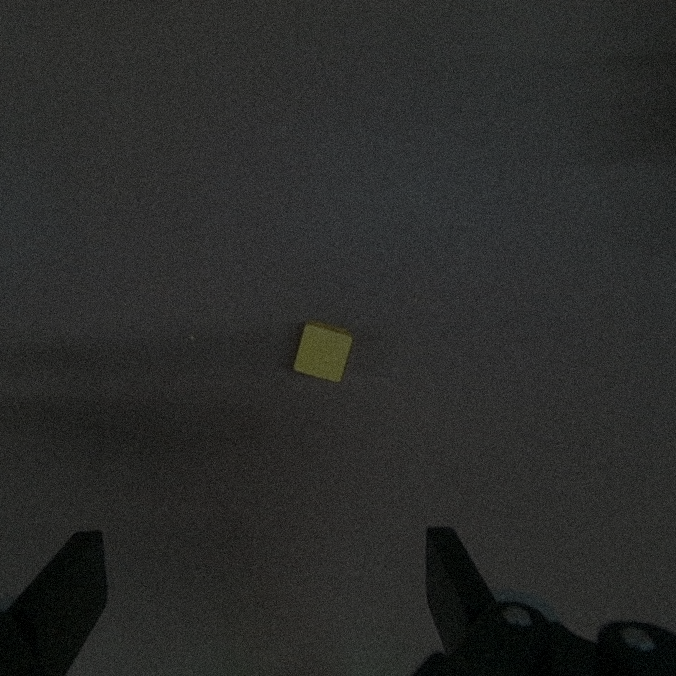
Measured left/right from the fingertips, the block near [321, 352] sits 3cm to the right.
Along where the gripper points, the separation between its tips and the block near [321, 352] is 40cm.
